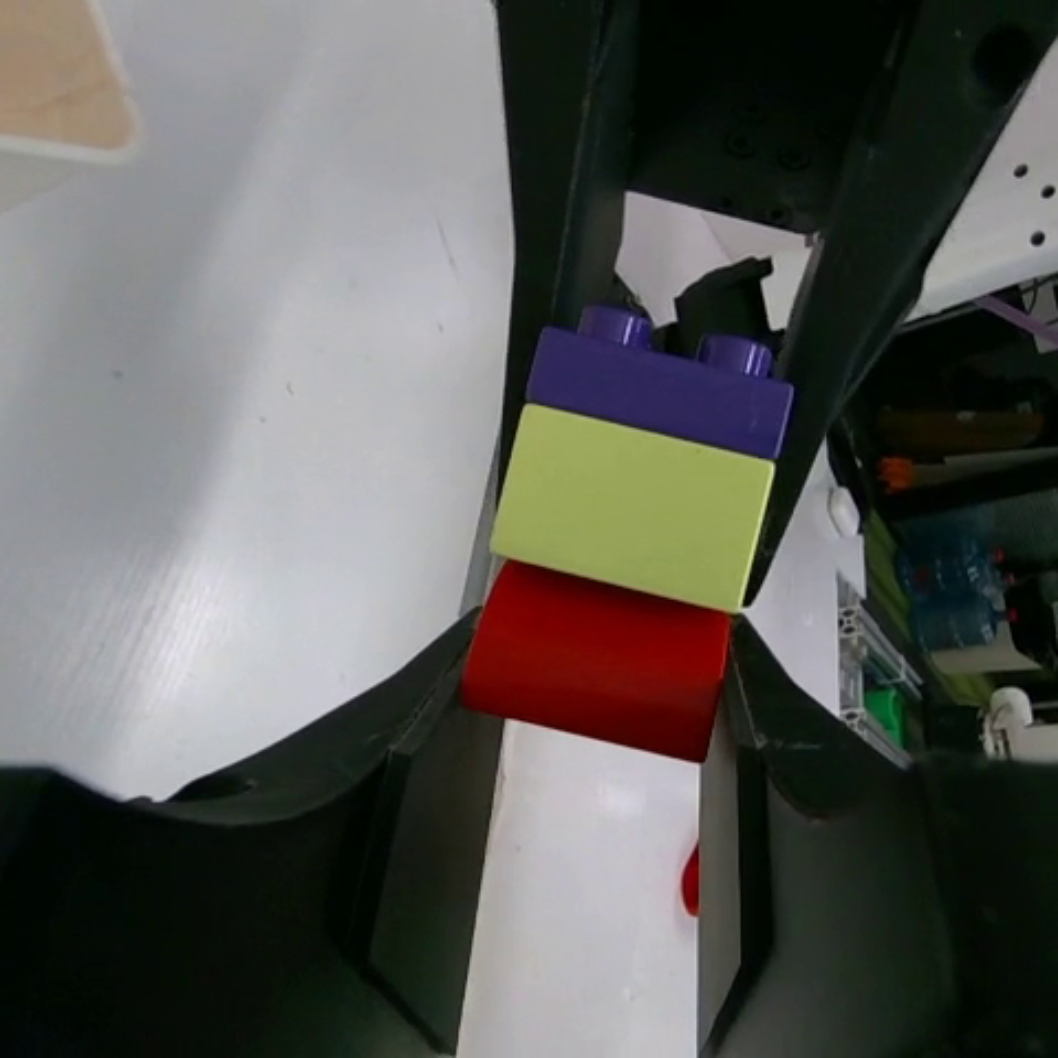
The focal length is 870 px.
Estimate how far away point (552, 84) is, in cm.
11.4
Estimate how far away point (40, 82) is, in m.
0.255
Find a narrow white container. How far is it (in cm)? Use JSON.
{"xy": [23, 104], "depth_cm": 26.1}
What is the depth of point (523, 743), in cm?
46.6
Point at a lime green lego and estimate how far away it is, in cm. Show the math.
Pixel: (613, 505)
Opposite edges: (508, 478), (756, 538)
Span in pixels = √((756 - 508)² + (538 - 478)²) = 255 px
Actual span ≈ 3.2 cm
Distance = focal length × actual span / span in pixels = 870 × 3.2 / 255 = 10.9 cm
